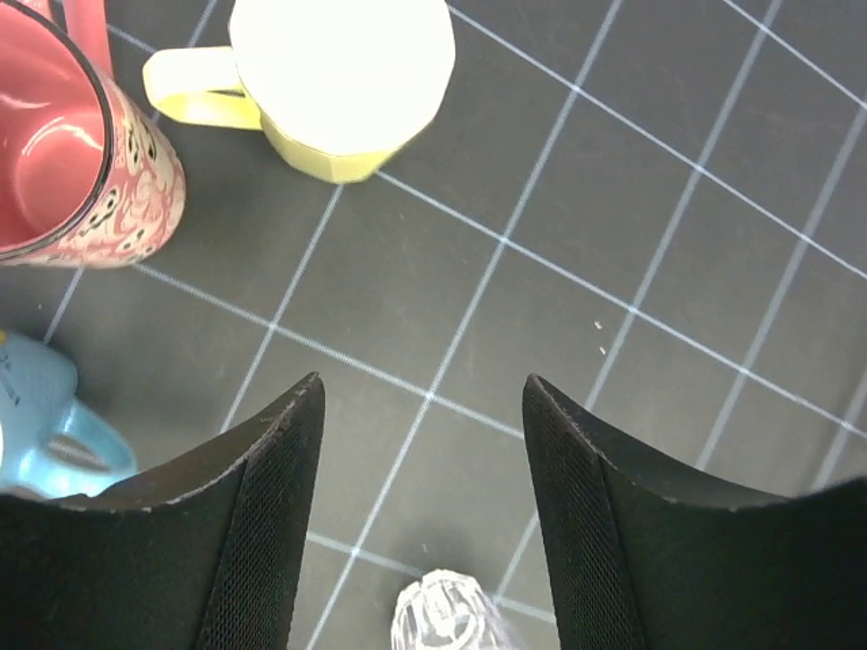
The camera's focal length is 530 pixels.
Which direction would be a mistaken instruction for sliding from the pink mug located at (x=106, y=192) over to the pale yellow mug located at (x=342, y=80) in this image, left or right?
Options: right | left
left
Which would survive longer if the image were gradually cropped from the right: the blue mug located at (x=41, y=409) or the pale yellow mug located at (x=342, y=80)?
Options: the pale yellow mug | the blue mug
the blue mug
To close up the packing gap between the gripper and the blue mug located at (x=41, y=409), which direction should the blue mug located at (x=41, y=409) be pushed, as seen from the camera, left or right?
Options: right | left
right
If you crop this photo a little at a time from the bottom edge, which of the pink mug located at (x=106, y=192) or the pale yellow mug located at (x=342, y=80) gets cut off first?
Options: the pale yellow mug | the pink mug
the pink mug
